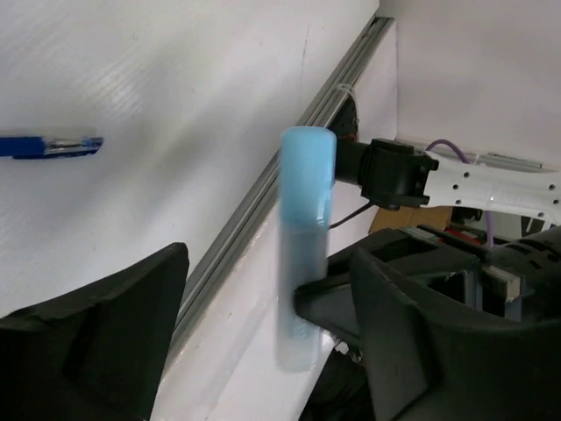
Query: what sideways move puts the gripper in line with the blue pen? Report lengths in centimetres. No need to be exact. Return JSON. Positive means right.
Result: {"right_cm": -14}
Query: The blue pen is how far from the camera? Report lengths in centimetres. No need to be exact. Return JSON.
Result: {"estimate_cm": 19}
